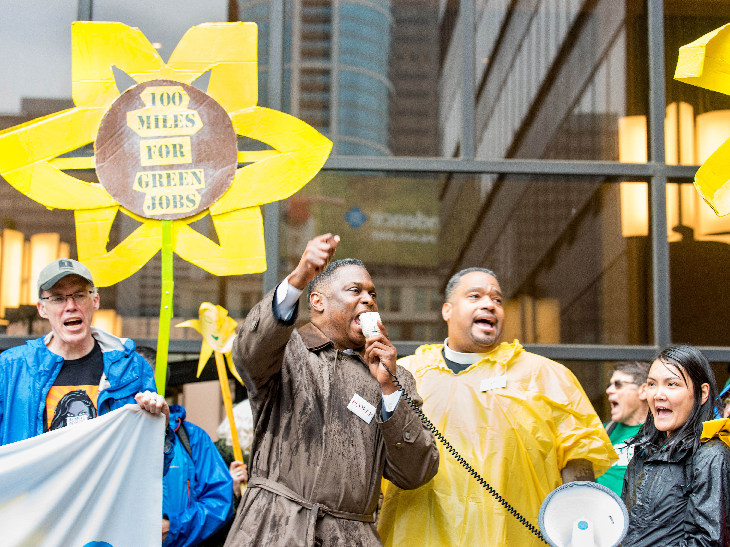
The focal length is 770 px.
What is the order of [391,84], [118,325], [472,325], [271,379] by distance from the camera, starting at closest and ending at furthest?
[271,379] < [472,325] < [118,325] < [391,84]

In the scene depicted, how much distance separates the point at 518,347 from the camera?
12.3ft

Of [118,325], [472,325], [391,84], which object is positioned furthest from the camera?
[391,84]

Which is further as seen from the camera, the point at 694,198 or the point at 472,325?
the point at 694,198

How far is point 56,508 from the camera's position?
3.02 m

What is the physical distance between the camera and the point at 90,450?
3.07 metres

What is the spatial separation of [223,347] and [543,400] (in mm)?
1767

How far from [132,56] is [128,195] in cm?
72

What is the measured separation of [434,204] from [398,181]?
1.22 ft

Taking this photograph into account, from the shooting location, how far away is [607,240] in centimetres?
564

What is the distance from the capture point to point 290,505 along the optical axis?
2770 millimetres

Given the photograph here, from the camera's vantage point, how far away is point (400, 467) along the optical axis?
9.81 feet

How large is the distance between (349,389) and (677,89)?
147 inches

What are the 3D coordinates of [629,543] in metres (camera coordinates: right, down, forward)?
(1.05, 1.07, 3.05)

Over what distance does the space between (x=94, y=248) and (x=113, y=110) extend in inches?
26.1

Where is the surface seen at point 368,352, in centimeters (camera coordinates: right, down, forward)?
(1, 30, 296)

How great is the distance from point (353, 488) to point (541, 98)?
4493mm

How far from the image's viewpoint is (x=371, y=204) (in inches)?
225

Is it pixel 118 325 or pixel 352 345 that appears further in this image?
pixel 118 325

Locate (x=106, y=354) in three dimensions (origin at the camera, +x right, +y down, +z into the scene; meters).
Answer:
(-1.16, 0.36, 3.46)

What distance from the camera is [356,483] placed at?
289 centimetres

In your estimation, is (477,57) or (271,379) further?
(477,57)

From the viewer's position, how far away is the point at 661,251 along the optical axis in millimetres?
5043
